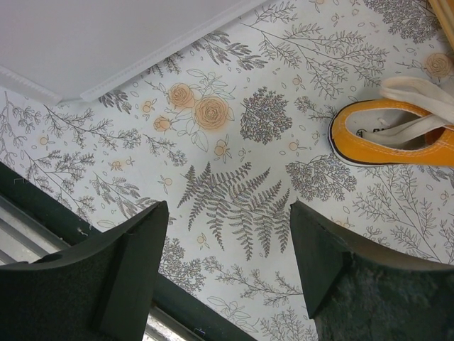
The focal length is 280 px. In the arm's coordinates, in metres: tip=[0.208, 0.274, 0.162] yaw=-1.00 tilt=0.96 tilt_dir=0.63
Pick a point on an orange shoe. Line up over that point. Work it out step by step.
Orange shoe: at (404, 128)
Spot straight below the gripper: (243, 202)
Gap right in the picture ≈ 0.149 m
Gap up in the picture ≈ 0.067 m
Picture right, in the arm's axes = (cos(yaw), sin(yaw)) = (cos(-1.00), sin(-1.00)) = (0.540, -0.841)
Picture up, in the arm's axes = (-sin(yaw), cos(yaw)) = (0.841, 0.540)
Move = gap right × picture right + gap up × picture up = 0.149 × (0.540, -0.841) + 0.067 × (0.841, 0.540) = (0.137, -0.089) m
New position = tip + move = (0.208, 0.274) + (0.137, -0.089) = (0.345, 0.185) m
Length of the move = √(0.137² + (-0.089)²) = 0.163 m
Lined up already (within 0.02 m)? 0.163 ≥ 0.02, so no
